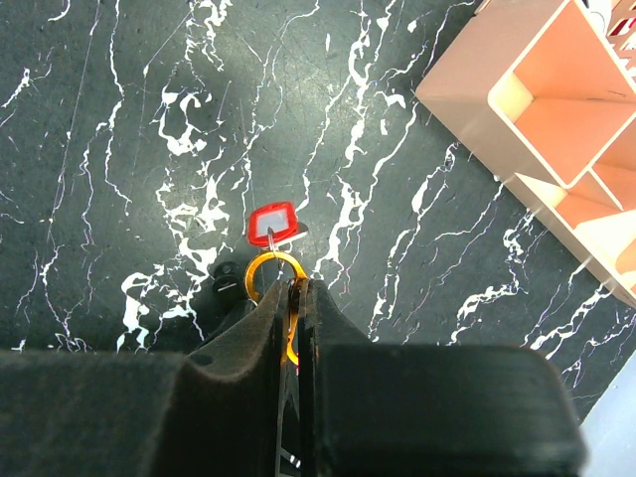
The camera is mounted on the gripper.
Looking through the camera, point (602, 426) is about 48.3 cm away.
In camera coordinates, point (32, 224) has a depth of 25.7 cm.
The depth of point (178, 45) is 23.7 cm.
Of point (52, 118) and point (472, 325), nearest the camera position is point (52, 118).
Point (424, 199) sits 31.3 cm from the camera.
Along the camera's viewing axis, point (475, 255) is 34.5 cm out.
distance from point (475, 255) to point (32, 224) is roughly 34.1 cm
